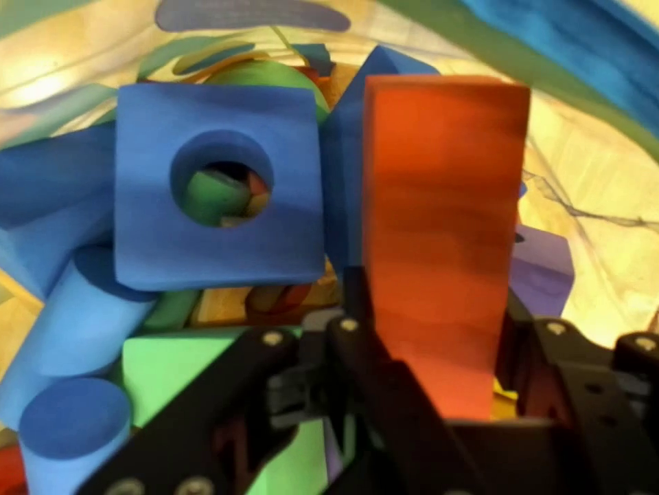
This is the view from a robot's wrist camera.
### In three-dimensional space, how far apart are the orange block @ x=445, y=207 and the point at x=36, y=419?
Close to 18.4 centimeters.

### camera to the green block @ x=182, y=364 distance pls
The green block @ x=182, y=364 sits about 22.2 centimeters away.

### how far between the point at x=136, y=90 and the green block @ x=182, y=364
Best guess: 11.6 centimeters.

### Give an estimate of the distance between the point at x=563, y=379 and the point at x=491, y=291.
Best guess: 4.2 centimeters.

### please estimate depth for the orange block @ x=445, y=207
It's about 13.0 centimeters away.

